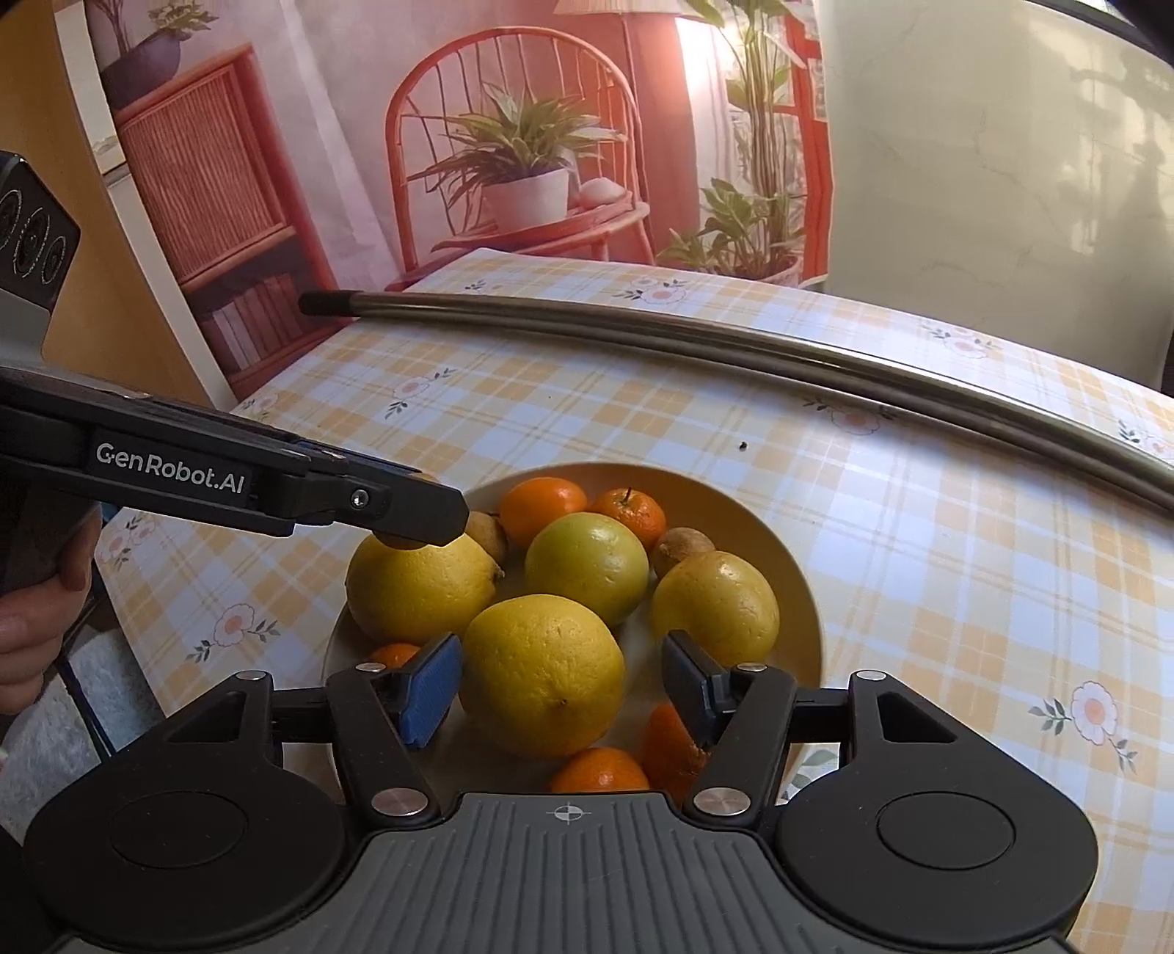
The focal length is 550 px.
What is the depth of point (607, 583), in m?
0.20
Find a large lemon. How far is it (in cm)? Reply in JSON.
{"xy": [544, 664], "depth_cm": 15.4}
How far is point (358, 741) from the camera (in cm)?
6.9
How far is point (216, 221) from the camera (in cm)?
54.6
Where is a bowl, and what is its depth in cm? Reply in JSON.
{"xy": [458, 759], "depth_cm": 19.1}
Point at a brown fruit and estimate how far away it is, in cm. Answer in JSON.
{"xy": [670, 544], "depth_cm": 22.2}
